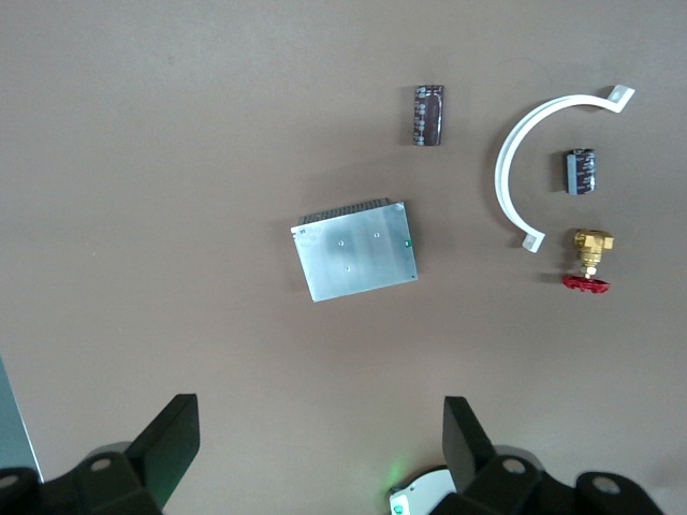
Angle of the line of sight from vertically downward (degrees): 22
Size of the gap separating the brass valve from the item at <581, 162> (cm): 5.5
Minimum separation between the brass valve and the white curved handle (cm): 4.9
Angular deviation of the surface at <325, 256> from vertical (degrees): 90
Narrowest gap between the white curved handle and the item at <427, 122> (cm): 7.1
